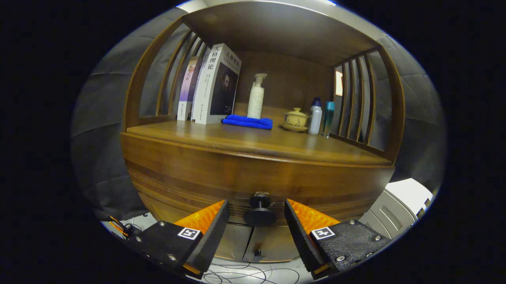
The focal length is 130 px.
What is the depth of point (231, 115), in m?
0.348
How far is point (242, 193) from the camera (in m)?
0.149
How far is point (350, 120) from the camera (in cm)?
31.1
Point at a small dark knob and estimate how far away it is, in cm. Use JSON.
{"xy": [259, 217], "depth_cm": 12.4}
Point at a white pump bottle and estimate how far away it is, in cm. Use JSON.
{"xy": [255, 103], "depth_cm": 35.6}
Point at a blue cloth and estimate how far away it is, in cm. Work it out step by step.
Pixel: (262, 123)
Edges: (225, 118), (272, 124)
Size in pixels = √((272 - 225)² + (124 - 118)²) = 47 px
Real size ≈ 12.8 cm
Depth = focal length · real size / size in pixels = 130 · 12.8 / 47 = 35.4 cm
